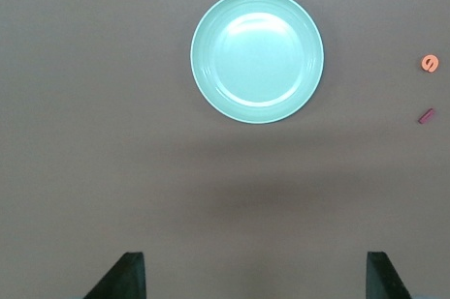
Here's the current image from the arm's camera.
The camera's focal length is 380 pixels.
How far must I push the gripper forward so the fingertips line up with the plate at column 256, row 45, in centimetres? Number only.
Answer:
42.1
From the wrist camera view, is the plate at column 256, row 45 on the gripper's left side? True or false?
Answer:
True.
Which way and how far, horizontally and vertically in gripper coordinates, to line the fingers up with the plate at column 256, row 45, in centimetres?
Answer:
2.7 left, 13.6 up
